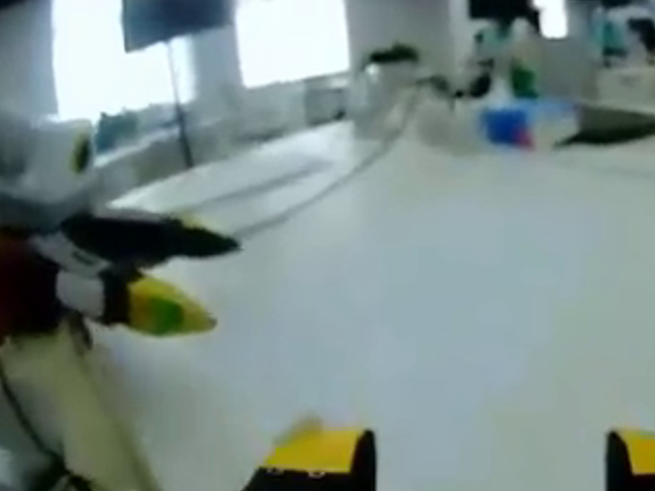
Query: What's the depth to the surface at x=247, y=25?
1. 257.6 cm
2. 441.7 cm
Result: 2
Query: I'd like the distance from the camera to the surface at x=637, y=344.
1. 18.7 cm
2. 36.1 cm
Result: 1
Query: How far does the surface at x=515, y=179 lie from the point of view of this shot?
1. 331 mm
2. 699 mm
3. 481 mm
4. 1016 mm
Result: 3
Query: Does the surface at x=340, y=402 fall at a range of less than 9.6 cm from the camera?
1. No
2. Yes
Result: 1
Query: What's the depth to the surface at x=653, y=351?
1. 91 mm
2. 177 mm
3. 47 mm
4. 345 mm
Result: 2
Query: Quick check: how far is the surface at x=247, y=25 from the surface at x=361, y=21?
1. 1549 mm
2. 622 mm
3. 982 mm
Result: 1
